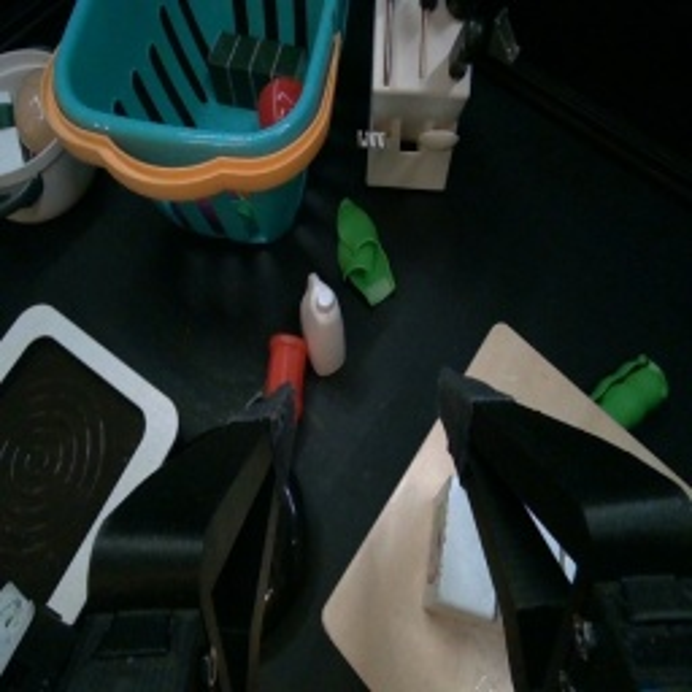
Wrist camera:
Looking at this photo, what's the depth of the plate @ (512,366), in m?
0.278
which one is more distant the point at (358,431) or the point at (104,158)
point at (358,431)
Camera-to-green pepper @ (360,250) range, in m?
0.375
